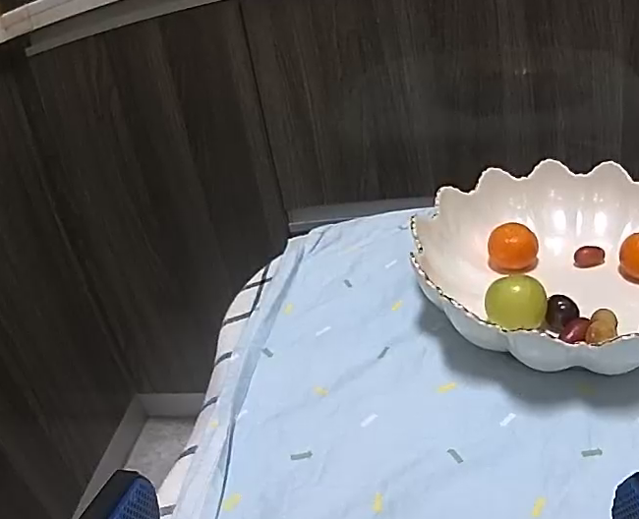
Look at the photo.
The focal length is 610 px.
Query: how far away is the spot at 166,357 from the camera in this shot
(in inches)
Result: 41.1
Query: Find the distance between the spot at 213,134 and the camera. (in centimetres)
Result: 81.2
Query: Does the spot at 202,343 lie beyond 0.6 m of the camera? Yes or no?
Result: yes
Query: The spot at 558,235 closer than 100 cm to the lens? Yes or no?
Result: yes
